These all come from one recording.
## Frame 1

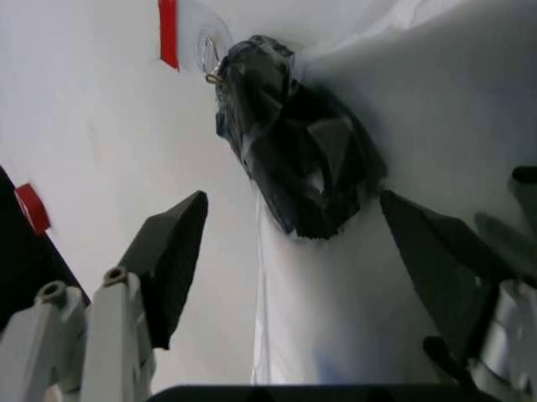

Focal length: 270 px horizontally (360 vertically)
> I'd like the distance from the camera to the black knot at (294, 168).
approximately 0.142 metres
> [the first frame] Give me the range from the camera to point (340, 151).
approximately 0.134 metres
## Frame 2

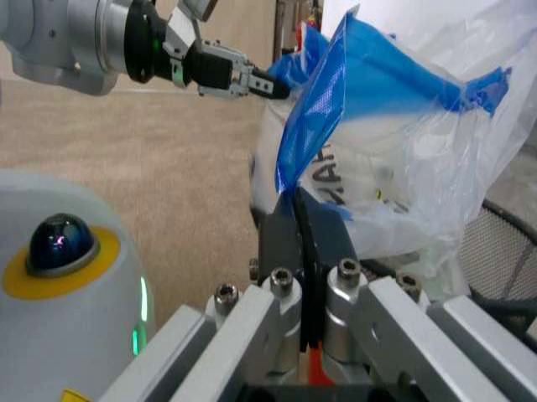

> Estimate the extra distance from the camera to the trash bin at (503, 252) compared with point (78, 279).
approximately 0.087 metres
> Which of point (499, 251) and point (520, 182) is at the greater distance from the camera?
point (520, 182)
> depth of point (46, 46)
approximately 0.285 metres
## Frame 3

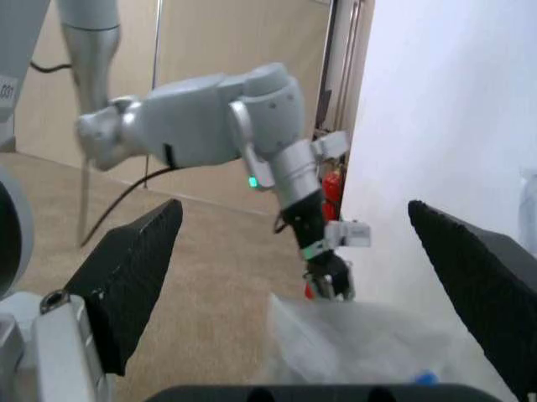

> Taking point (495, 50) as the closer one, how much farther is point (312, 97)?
approximately 1.833 metres
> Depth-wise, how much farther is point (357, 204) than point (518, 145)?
approximately 0.489 metres
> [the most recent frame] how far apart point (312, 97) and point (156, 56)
approximately 1.342 metres
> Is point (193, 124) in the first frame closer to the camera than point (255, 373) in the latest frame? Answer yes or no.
yes
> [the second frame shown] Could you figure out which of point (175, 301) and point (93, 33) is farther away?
point (175, 301)
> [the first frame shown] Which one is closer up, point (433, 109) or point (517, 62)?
point (517, 62)
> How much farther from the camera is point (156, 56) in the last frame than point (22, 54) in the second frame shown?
1.972 metres
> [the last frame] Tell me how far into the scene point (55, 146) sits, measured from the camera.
approximately 2.330 metres
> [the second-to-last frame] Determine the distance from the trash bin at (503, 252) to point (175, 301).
approximately 0.533 metres
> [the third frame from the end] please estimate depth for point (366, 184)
approximately 0.148 metres
